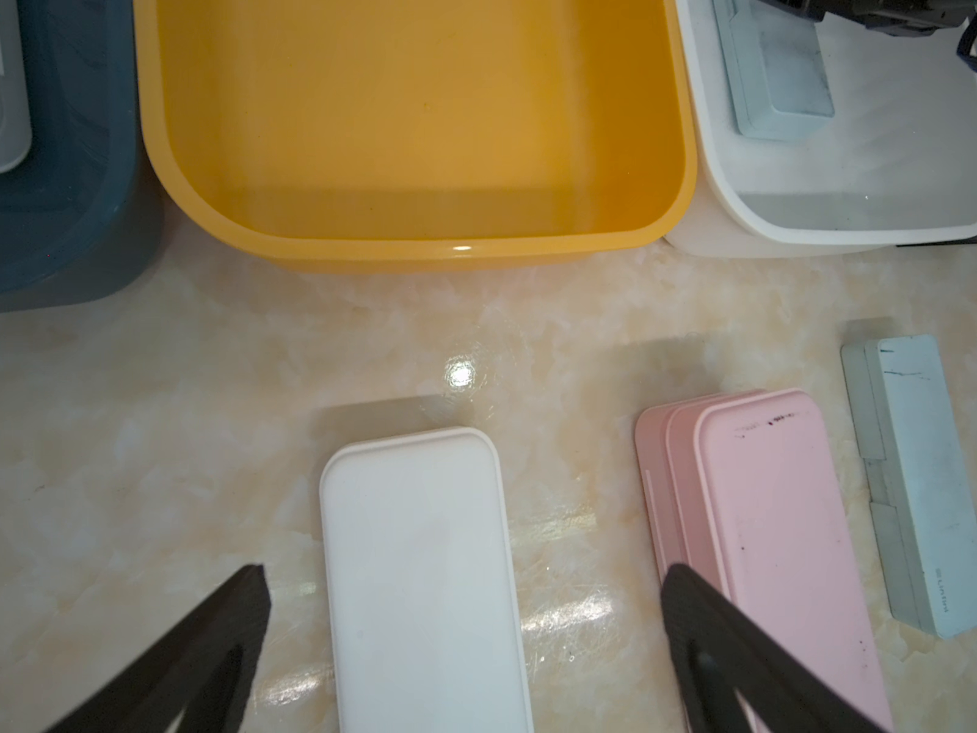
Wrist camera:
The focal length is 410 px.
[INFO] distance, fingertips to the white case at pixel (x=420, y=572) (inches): 4.3
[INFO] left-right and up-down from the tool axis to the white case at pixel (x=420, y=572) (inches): 0.9 left; 3.3 down
